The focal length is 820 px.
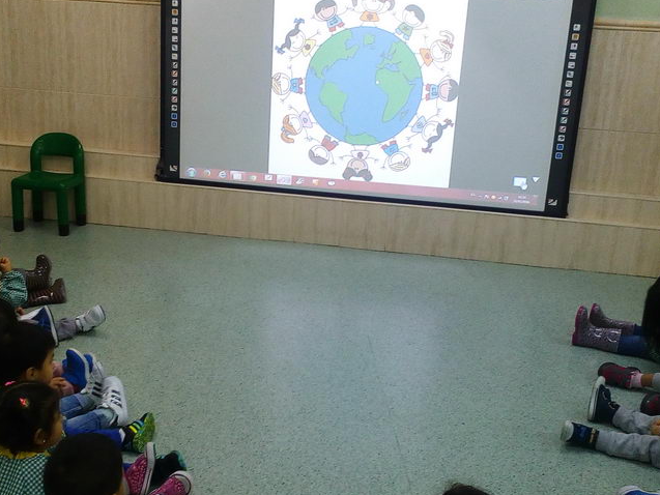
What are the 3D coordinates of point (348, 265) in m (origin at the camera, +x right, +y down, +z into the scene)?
(0.10, 0.10, 4.58)

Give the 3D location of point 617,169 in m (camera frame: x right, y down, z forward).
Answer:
(1.63, -0.44, 4.66)

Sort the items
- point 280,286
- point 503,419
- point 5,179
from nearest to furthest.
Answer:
1. point 503,419
2. point 280,286
3. point 5,179

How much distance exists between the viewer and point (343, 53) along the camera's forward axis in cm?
470

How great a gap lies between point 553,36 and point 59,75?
293 cm

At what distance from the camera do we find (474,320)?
3895 millimetres

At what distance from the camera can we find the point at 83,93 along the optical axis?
5025 millimetres

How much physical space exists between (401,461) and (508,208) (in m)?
2.42

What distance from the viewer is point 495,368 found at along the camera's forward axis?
338 centimetres

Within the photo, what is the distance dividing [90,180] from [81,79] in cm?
62

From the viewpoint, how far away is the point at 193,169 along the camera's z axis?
498 centimetres

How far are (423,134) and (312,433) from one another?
2.41m

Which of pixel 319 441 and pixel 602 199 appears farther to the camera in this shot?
pixel 602 199

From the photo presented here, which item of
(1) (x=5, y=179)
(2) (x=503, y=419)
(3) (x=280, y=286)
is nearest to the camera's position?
(2) (x=503, y=419)

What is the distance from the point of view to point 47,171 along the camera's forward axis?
5.13 meters

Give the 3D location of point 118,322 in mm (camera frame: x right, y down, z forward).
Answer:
(-932, 331, 3605)

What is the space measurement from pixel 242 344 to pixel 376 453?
3.19 feet

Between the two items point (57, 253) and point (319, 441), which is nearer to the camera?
point (319, 441)

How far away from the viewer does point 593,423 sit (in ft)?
9.65

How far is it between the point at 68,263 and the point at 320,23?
1.93m

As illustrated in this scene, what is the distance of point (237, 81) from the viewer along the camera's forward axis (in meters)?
4.80

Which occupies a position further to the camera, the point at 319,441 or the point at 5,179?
the point at 5,179

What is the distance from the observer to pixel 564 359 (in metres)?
3.49
